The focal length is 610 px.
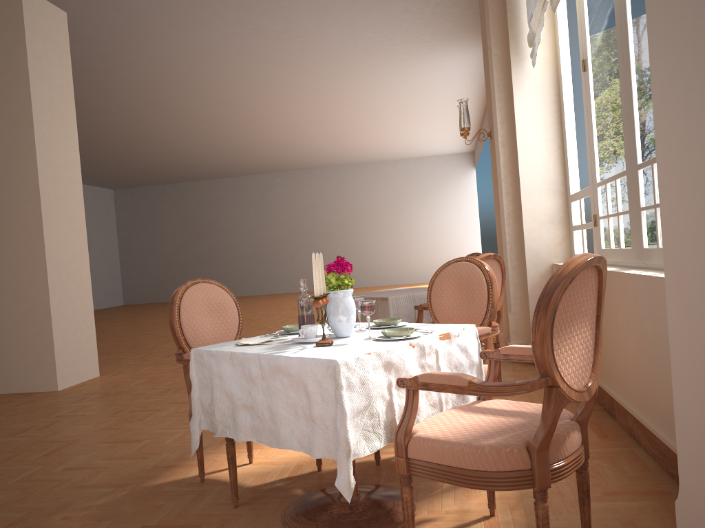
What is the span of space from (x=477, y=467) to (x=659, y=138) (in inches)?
37.5

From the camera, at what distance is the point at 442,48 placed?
30.0 feet

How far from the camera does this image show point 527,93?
4796 millimetres

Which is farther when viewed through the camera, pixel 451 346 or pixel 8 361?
pixel 8 361

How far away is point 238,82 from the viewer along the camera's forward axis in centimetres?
1003

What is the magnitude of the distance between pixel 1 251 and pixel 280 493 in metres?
4.23

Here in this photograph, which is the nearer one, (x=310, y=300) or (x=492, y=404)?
(x=492, y=404)

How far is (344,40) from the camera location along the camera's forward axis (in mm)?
8473

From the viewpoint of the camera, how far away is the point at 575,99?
4.26m

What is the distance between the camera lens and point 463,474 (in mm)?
1687

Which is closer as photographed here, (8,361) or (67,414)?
(67,414)

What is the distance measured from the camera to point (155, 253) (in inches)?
821

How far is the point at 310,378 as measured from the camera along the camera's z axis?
1852mm

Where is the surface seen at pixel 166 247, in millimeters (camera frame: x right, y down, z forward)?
(-6346, -805, 20805)

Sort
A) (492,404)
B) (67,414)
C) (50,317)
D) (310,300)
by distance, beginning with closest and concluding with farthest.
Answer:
(492,404) < (310,300) < (67,414) < (50,317)

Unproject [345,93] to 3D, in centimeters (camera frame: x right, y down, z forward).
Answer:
(-12, -327, 1124)

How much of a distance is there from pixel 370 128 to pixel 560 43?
998 cm

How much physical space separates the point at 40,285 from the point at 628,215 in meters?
4.81

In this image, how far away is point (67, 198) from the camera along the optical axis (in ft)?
19.1

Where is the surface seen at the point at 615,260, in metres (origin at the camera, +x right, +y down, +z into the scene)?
(1.52, -0.06, 3.54)

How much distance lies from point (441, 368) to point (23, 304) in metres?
4.67

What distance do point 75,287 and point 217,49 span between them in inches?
167

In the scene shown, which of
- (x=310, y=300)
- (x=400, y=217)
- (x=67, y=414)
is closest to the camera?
(x=310, y=300)
